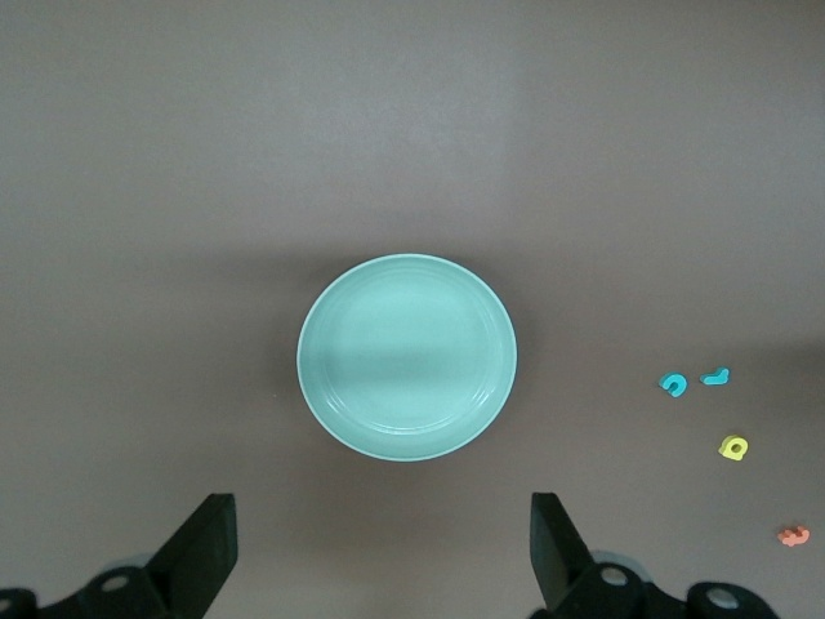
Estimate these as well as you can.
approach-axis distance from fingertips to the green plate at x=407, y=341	31 cm
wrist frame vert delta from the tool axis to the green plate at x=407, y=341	up 1 cm
